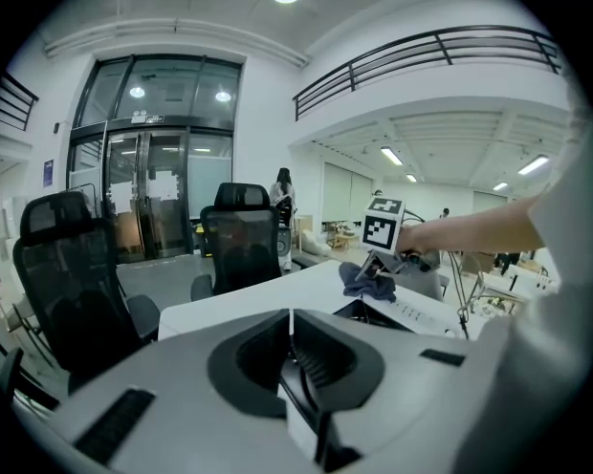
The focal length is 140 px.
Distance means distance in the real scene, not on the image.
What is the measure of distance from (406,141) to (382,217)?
3.571 meters

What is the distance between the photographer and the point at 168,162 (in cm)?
190.3

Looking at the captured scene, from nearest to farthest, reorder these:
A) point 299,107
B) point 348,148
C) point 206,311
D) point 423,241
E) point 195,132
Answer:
point 423,241, point 206,311, point 195,132, point 299,107, point 348,148

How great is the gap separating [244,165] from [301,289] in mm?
2763

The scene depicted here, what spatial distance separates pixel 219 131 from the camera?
2.265 metres

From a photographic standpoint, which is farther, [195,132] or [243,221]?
[195,132]

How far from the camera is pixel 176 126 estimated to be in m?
1.773

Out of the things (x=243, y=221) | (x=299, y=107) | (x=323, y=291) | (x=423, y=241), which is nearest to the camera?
(x=423, y=241)

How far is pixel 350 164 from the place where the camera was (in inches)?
168.80

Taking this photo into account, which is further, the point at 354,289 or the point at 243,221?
the point at 243,221

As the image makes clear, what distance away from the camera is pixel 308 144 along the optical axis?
3205 millimetres

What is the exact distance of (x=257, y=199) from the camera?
915 millimetres

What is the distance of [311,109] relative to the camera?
7.899 feet

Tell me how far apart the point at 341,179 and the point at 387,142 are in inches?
70.99

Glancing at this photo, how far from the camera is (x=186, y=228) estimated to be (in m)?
2.337

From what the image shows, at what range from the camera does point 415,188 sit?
4.171 meters

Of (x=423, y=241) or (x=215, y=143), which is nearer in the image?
(x=423, y=241)

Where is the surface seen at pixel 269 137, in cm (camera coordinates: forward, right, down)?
(262.8, -55.2, -208.4)

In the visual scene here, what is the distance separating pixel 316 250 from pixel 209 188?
2.548m

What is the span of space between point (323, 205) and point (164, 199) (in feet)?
12.397

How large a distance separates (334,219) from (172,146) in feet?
14.490

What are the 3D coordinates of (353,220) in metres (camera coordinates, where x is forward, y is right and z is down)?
(4.957, 2.029, -0.600)

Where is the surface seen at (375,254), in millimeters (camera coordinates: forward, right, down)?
(250, 147, 33)
